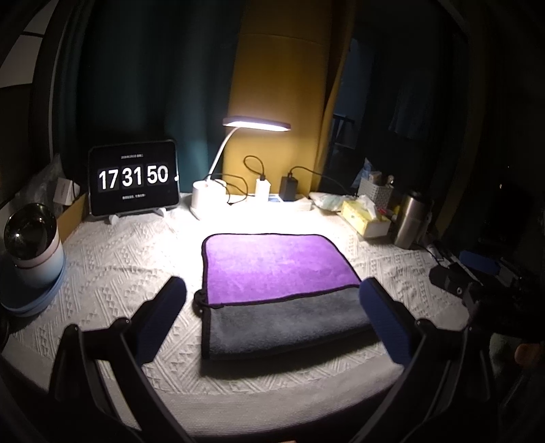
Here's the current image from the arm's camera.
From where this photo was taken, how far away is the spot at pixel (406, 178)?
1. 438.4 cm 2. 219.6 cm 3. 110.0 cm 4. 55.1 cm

3. 110.0 cm

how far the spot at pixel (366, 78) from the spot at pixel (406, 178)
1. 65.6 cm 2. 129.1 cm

1. 65.6 cm

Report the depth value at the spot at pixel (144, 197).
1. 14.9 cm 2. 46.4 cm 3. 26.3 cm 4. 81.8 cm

2. 46.4 cm

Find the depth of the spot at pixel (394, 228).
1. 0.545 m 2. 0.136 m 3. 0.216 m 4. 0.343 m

1. 0.545 m

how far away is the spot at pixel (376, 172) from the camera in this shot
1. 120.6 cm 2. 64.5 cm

2. 64.5 cm

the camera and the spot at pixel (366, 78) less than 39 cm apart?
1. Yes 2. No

2. No

